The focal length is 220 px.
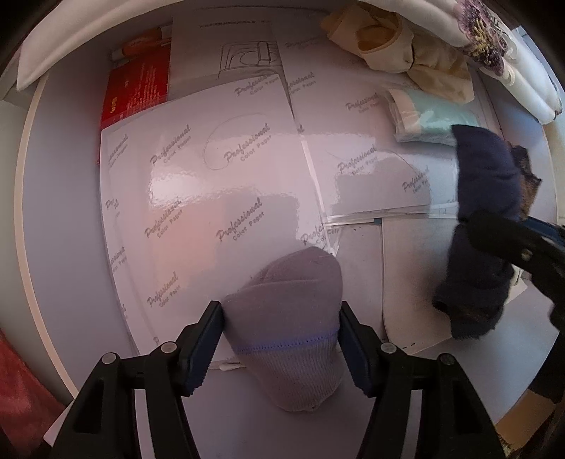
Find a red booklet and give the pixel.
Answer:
[136, 88]

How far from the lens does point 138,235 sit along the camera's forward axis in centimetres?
13.2

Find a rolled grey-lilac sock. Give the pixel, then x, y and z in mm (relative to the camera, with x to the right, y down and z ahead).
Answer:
(290,318), at (5, 36, 106)

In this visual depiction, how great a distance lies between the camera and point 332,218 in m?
0.138

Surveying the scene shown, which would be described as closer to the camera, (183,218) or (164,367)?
(164,367)

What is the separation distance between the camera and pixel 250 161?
13.3cm

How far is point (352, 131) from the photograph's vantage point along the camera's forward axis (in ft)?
0.434

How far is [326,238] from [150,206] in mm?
122

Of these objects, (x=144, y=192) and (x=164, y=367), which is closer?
(x=164, y=367)

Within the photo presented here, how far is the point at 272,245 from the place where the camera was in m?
0.138

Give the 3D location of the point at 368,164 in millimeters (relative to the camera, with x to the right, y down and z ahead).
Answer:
(61, -56, 134)

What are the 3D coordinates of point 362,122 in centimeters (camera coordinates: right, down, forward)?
(6.0, -9.0, 13.2)

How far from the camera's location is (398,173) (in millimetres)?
136

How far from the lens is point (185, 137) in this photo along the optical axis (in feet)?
0.421

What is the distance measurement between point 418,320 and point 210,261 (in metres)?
0.167

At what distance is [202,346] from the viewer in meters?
0.084

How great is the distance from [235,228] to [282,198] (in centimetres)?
3.5

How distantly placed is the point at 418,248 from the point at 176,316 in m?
0.186

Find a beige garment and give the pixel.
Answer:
(399, 42)

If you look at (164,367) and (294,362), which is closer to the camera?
(164,367)
